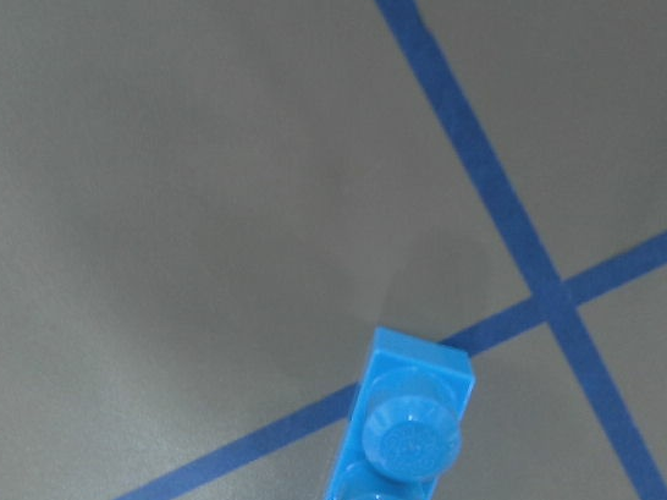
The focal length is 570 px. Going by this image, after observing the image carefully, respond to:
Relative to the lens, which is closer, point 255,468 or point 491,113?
point 491,113

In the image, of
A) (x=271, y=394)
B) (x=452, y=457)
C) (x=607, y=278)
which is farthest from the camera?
(x=271, y=394)

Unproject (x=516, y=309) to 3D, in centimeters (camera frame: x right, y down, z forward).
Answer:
(5.9, 1.9, 18.3)

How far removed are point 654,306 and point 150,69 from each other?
174 millimetres

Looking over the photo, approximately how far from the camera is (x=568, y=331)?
7.21 inches

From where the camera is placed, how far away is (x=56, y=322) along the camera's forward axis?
19.9 centimetres

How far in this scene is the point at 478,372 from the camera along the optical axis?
190 millimetres

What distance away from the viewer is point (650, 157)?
166 millimetres

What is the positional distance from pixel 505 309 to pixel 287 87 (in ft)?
0.322

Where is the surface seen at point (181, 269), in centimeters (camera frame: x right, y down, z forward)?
(-5.0, 0.6, 19.0)

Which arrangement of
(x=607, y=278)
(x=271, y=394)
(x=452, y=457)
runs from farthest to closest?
(x=271, y=394)
(x=607, y=278)
(x=452, y=457)

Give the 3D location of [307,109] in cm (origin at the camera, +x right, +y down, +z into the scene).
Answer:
(-0.8, -4.3, 17.2)

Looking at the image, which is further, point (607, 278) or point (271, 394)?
point (271, 394)

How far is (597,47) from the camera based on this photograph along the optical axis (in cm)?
15.9

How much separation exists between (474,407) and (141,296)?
0.391ft

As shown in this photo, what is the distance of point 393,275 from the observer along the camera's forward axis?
18.3 cm

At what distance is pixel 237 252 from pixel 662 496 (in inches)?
6.71

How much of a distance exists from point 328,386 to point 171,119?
102mm

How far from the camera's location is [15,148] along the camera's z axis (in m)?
0.183

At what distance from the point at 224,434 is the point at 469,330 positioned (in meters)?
0.095

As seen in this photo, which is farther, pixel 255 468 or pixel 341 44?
pixel 255 468

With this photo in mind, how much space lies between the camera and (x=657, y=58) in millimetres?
158

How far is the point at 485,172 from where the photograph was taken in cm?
17.2
